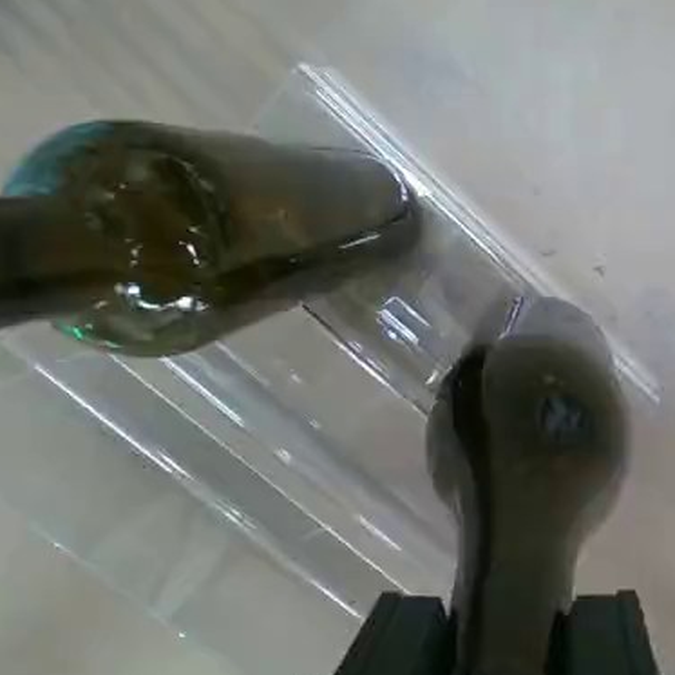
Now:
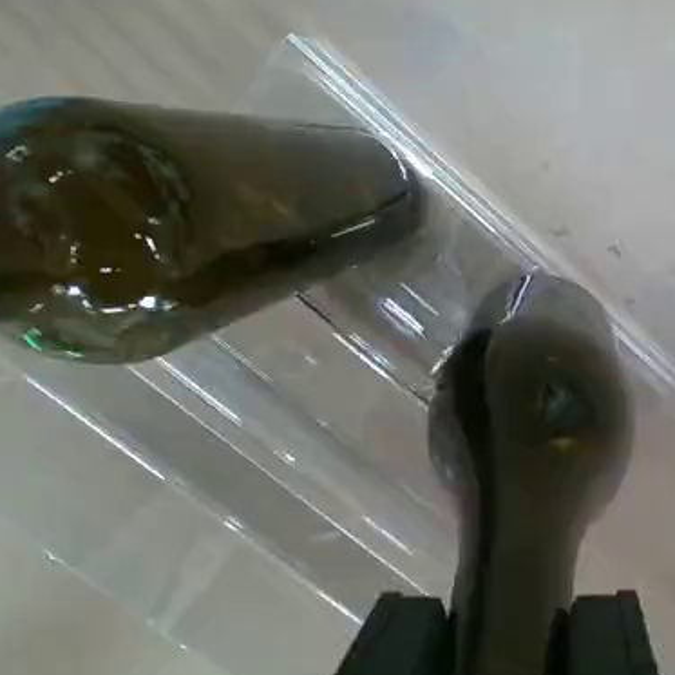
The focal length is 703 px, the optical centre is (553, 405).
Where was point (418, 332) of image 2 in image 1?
[414, 343]
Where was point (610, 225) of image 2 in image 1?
[595, 246]
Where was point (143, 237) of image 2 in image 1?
[186, 244]
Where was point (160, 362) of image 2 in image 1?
[168, 363]
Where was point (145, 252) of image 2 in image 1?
[186, 257]
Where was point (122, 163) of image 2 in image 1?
[167, 178]
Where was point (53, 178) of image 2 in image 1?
[110, 190]
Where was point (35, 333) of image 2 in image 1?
[86, 327]
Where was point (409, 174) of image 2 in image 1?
[409, 194]
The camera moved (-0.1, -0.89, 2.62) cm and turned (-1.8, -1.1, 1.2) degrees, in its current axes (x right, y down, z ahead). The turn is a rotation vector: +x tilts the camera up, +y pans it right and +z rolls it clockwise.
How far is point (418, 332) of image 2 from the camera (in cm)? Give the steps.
Match in image 1: (414, 343)
Lens distortion: small
With the camera's turn undone = (414, 343) rotated by (1.8, 1.1, -1.2) degrees = (426, 324)
Shift in x = 426 - 418 = 8 px, too small to triangulate
Depth by eye ≈ 43.6 cm
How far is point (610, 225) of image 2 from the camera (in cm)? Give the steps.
Match in image 1: (595, 246)
Lens distortion: small
With the camera's turn undone = (595, 246) rotated by (1.8, 1.1, -1.2) degrees = (605, 221)
Shift in x = 605 - 610 = -5 px, too small to triangulate
Depth by eye ≈ 41.2 cm
